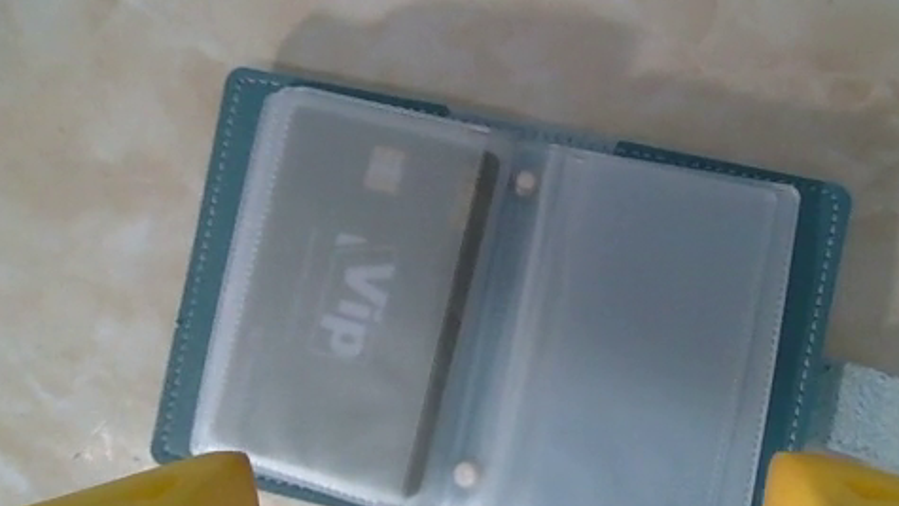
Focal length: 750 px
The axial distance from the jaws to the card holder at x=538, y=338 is 8 cm.
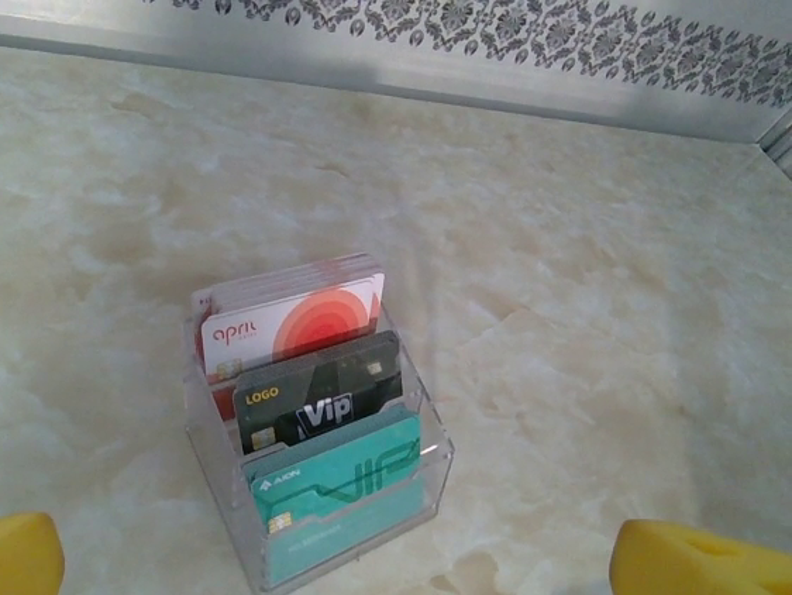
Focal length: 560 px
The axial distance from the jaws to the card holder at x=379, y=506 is 13 cm.
